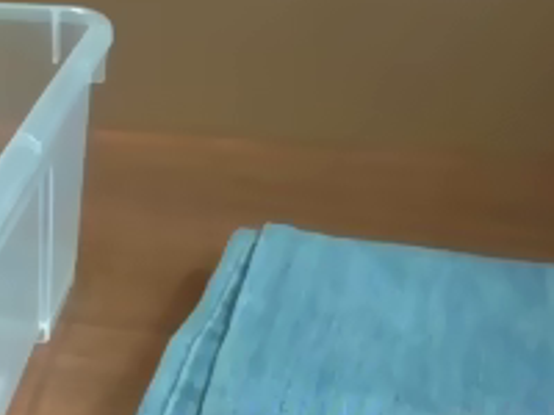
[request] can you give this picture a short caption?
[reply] folded blue fabric near a bin
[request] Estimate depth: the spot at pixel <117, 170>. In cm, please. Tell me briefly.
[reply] Close to 57.8 centimetres.
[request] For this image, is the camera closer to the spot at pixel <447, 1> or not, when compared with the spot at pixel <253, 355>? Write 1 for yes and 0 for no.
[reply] 0
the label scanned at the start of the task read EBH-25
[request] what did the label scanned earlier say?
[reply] EBH-25
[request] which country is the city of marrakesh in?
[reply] marrakesh is in morocco.
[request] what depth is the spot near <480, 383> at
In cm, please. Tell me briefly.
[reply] 35.6 centimetres or so.
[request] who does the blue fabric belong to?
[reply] i can't tell who owns it from a photo.
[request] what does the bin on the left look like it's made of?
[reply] translucent plastic
